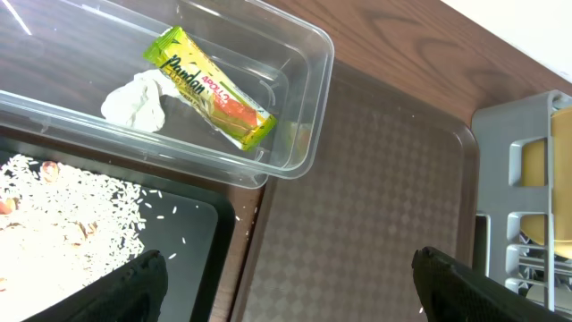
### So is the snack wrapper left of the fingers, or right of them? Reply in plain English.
Confirmed: left.

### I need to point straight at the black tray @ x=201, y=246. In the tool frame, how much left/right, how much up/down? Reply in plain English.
The gripper should go 8.5 cm left and 12.7 cm down.

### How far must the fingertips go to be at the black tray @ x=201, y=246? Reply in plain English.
Distance is 21.2 cm.

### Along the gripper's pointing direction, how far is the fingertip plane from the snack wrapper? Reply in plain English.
Close to 22.2 cm.

